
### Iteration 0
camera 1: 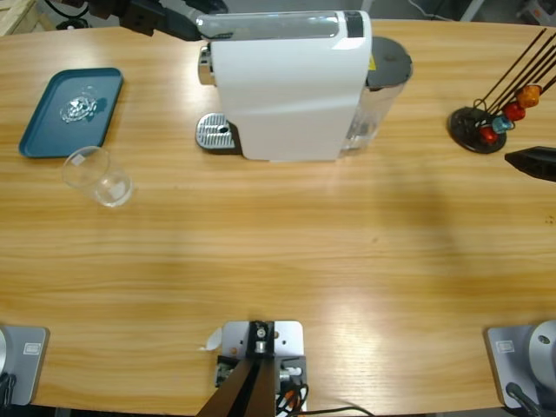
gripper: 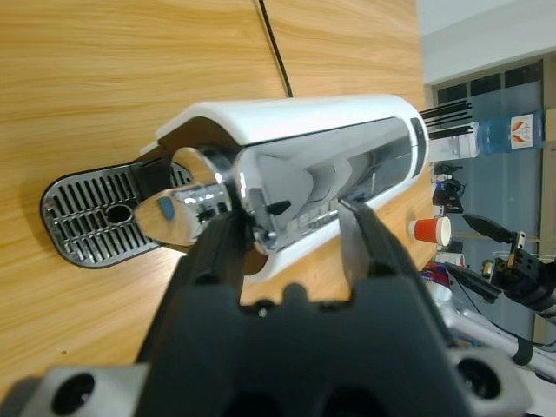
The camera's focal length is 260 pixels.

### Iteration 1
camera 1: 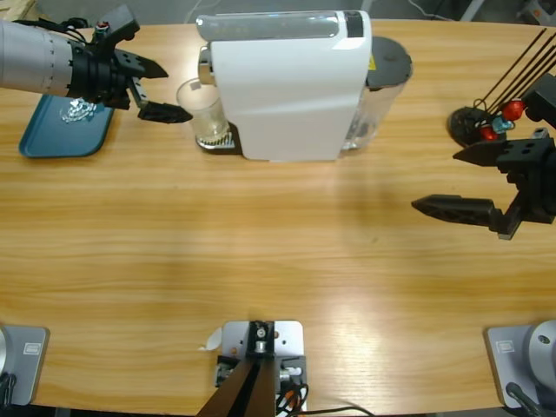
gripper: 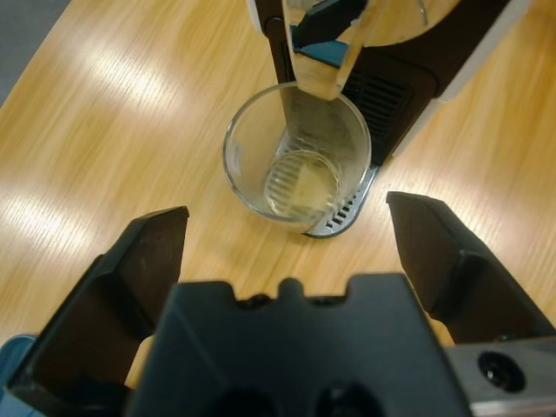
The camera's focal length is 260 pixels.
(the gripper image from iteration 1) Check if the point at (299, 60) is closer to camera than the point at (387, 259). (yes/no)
yes
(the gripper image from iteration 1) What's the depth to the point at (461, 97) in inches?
9.1 in
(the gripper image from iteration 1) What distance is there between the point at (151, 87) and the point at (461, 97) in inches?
11.8 in
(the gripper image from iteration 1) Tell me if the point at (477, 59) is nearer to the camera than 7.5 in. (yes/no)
yes
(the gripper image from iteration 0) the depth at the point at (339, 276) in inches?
21.2 in
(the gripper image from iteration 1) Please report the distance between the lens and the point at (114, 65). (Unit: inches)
10.7 in
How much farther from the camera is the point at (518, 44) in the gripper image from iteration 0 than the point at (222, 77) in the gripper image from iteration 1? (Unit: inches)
64.7 in
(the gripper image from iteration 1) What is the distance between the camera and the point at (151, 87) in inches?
10.4 in
